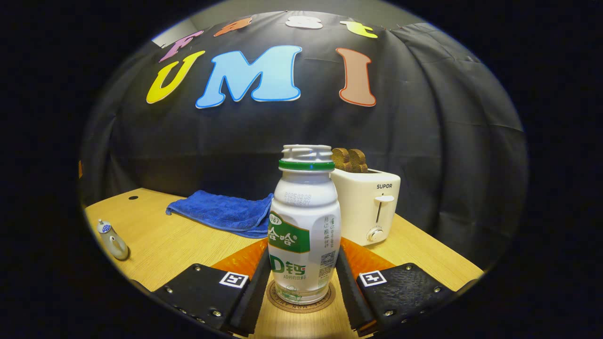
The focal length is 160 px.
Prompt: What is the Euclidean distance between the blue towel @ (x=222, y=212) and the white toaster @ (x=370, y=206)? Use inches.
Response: approximately 13.9 inches

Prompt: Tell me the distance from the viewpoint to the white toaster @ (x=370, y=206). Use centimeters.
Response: approximately 23.3 centimeters

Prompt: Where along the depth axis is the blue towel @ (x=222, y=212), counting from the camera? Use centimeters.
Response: approximately 34.8 centimeters

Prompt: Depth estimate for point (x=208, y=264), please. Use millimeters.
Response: approximately 178 millimeters

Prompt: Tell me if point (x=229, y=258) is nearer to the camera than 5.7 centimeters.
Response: no

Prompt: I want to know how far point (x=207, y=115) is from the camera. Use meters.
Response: approximately 0.386 meters

